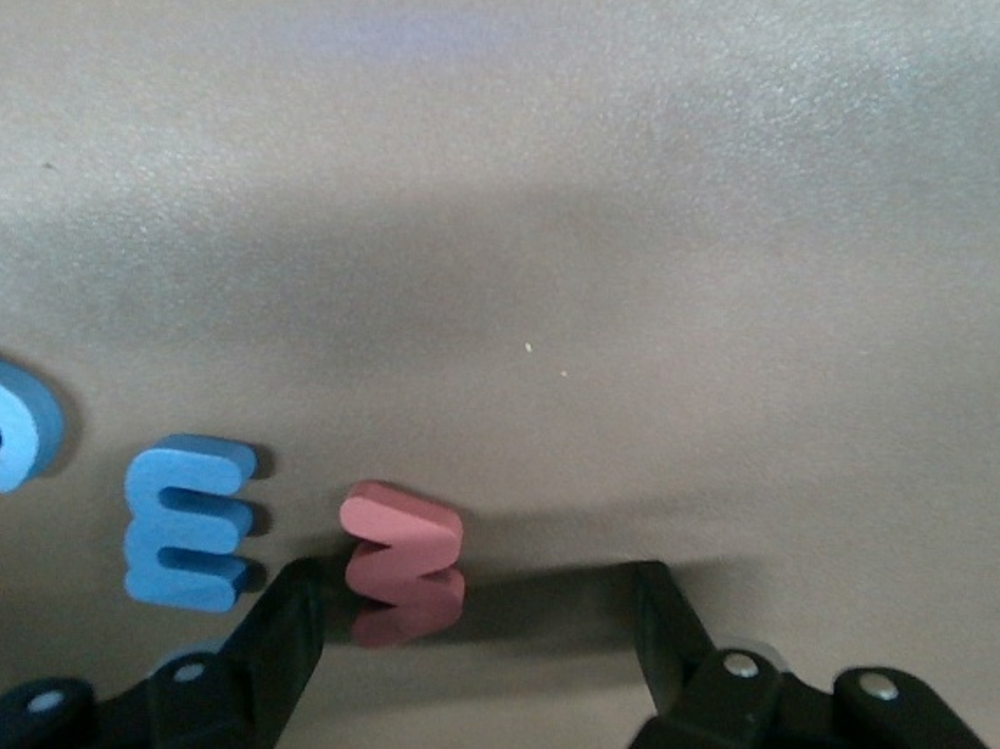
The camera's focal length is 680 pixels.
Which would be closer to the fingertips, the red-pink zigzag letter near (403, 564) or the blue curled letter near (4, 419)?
The red-pink zigzag letter.
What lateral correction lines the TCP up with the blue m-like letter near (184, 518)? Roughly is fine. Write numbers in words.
Fifty-nine millimetres left.
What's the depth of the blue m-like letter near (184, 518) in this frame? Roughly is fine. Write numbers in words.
One hundred forty millimetres.
